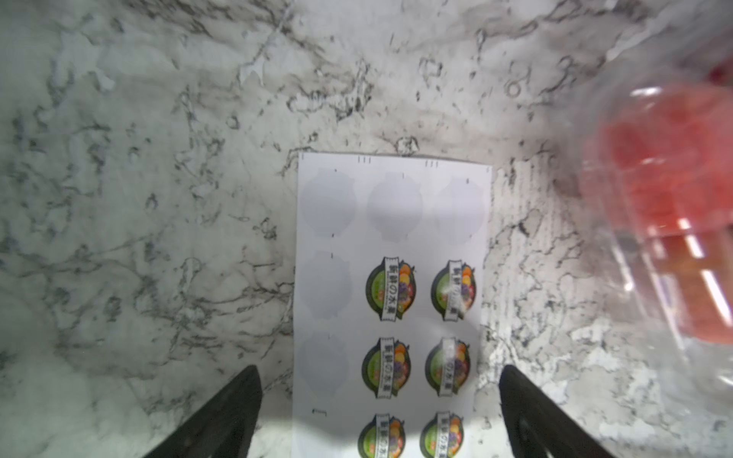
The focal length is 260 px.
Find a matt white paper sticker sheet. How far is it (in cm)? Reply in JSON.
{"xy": [393, 216], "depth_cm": 9.7}
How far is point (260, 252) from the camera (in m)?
0.096
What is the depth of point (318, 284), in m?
0.098
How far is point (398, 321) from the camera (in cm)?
10.0
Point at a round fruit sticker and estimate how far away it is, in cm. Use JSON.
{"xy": [385, 366], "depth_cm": 10.1}
